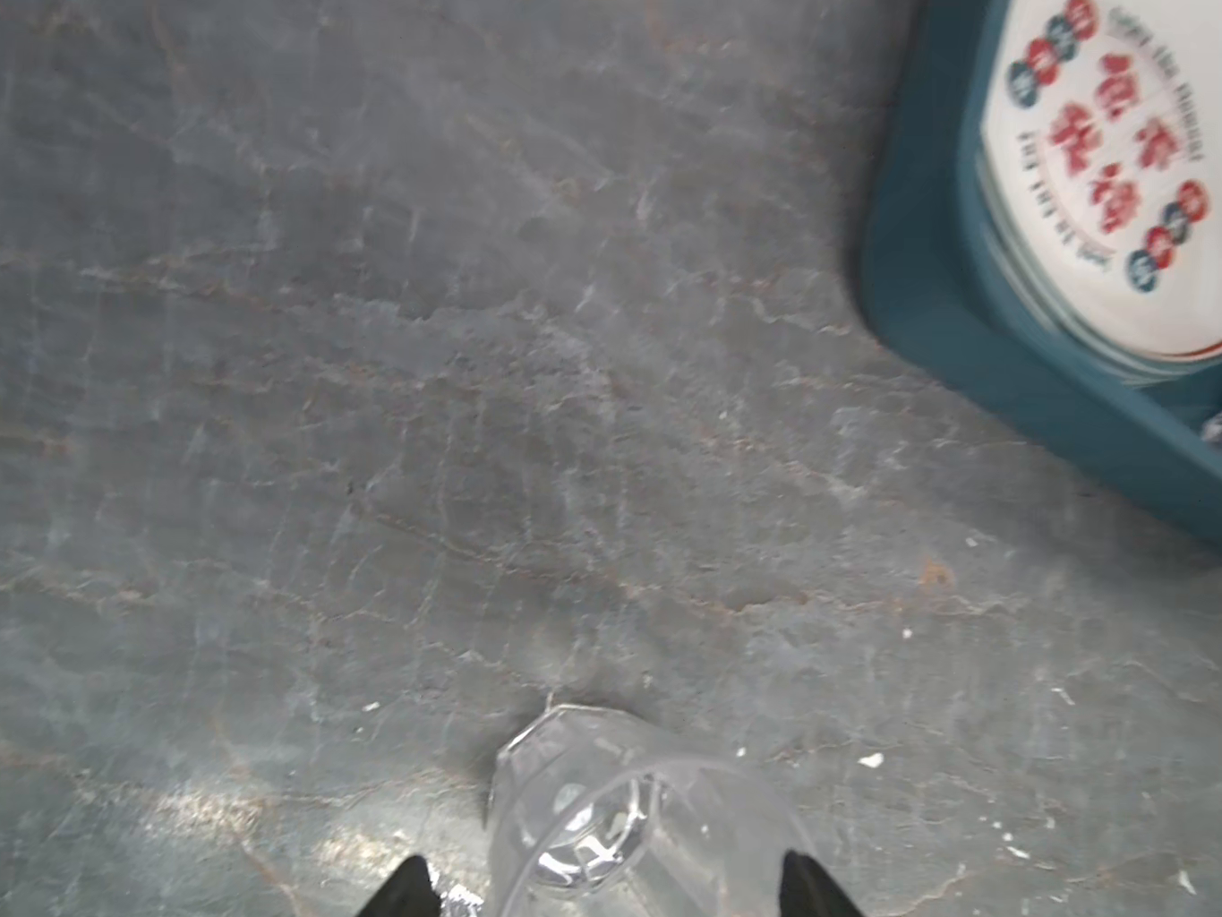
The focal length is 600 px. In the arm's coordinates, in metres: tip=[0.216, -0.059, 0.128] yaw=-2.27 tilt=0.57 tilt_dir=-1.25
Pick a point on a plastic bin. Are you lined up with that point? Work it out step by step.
Plastic bin: pixel (942, 307)
Going straight down, the gripper lands at: (492, 699)
Gap right in the image ≈ 0.147 m
Gap up in the image ≈ 0.127 m
Image right, in the arm's axes = (cos(yaw), sin(yaw)) = (cos(-2.27), sin(-2.27)) = (-0.644, -0.765)
Image up, in the arm's axes = (-sin(yaw), cos(yaw)) = (0.765, -0.644)
Move = gap right × image right + gap up × image up = 0.147 × (-0.644, -0.765) + 0.127 × (0.765, -0.644) = (0.002, -0.194) m
Goal = tip + move = (0.216, -0.059) + (0.002, -0.194) = (0.218, -0.253) m
Length of the move = √(0.002² + (-0.194)²) = 0.194 m
Lined up (within 0.02 m)? 0.194 ≥ 0.02, so no
